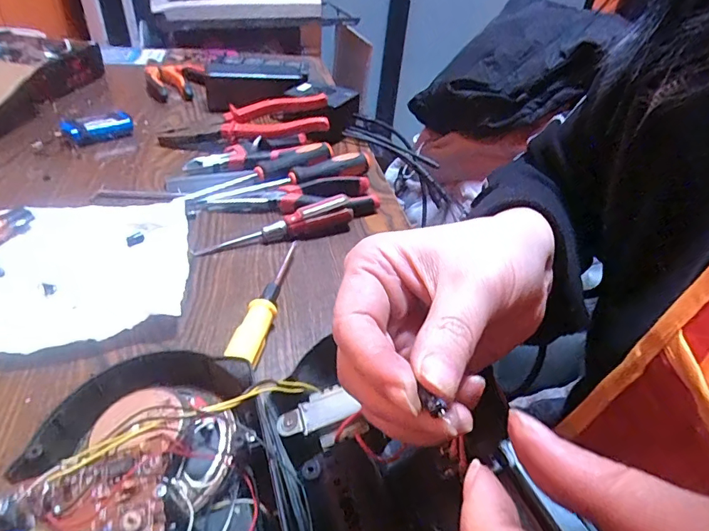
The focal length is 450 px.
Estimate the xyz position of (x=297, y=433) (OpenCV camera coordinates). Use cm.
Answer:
(-2.7, 8.1, 21.9)

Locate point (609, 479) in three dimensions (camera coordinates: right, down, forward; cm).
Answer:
(5.8, 4.9, 10.4)

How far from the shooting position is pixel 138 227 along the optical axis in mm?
379

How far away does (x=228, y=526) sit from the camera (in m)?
0.18

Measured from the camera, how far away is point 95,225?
0.38 meters

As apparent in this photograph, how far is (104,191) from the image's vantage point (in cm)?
42.2

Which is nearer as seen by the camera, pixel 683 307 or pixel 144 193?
pixel 683 307

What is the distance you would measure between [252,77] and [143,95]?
152 mm

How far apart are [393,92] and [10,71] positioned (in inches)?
59.41

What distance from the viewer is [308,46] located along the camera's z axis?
1.20 metres

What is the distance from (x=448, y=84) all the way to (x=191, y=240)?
0.54 metres

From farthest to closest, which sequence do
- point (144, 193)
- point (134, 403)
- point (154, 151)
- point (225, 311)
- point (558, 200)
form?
point (154, 151) > point (144, 193) > point (225, 311) > point (558, 200) > point (134, 403)

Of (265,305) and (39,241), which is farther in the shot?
(39,241)

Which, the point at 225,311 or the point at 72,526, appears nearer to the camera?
the point at 72,526

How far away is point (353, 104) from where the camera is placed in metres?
0.58

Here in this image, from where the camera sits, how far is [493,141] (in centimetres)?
75.0

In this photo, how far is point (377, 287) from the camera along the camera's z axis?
160mm

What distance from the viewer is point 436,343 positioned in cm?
13.7

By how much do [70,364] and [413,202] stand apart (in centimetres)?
69.7

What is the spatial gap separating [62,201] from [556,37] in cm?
74.2

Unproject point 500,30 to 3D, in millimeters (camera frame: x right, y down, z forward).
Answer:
(253, -406, 786)

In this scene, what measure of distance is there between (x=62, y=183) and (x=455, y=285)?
42.5cm

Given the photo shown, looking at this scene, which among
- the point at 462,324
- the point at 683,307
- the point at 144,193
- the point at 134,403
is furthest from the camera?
the point at 144,193
